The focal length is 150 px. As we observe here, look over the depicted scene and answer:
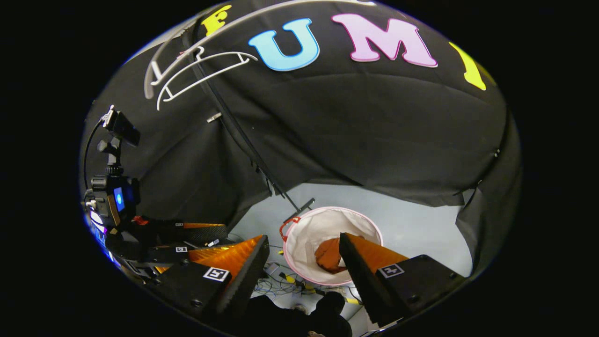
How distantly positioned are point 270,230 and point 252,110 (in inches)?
37.90

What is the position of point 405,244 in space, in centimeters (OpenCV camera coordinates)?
(63.2, 49.3, 63.6)

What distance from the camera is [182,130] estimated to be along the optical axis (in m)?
0.635

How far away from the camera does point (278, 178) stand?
124.9cm

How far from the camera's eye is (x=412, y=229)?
678 mm

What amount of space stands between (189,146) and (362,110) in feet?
3.057

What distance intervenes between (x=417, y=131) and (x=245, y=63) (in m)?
0.822

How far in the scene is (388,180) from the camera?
2.507ft

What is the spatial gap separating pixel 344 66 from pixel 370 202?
918mm

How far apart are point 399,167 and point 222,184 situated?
3.715 ft

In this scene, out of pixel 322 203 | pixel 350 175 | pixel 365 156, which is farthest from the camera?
pixel 322 203

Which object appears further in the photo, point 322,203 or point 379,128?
point 322,203

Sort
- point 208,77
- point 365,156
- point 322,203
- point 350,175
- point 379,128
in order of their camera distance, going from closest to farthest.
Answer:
point 208,77 → point 379,128 → point 365,156 → point 350,175 → point 322,203

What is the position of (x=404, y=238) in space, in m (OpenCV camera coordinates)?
(0.634, 0.457, 0.666)

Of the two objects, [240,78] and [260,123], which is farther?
[260,123]

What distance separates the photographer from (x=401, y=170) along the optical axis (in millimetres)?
661

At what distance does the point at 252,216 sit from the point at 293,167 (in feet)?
2.126

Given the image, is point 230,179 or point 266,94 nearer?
point 266,94

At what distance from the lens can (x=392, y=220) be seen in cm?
78.2

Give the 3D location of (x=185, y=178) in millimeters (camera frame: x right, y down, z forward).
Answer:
(-727, 42, 737)

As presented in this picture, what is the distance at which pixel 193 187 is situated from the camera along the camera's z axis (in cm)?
80.1

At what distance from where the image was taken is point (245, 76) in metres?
0.547

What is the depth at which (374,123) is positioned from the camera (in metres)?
0.529
